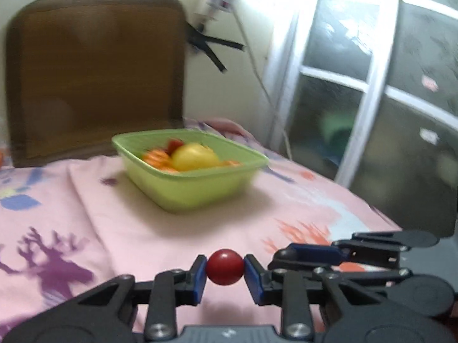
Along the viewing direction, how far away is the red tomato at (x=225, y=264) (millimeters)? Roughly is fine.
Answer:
140 millimeters
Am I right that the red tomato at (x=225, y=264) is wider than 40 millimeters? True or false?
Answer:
false
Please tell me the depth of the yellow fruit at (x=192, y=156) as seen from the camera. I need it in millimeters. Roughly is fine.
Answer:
263 millimeters
